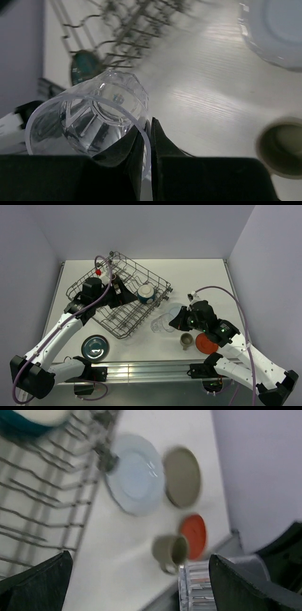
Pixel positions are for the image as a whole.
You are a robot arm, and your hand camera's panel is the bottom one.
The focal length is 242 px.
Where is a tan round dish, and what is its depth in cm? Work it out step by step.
Location: (181, 477)
Edges: (180, 446), (185, 508)
Size in the image = sqrt((185 - 180)^2 + (508 - 446)^2) = 62 px
True size: about 14.4 cm
Distance from the camera = focal length * true size / size in the image = 242 * 14.4 / 62 = 56.2 cm
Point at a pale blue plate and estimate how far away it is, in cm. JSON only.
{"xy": [134, 482], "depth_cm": 45.6}
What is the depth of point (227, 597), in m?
0.11
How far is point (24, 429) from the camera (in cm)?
27.3
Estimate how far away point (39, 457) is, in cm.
33.0
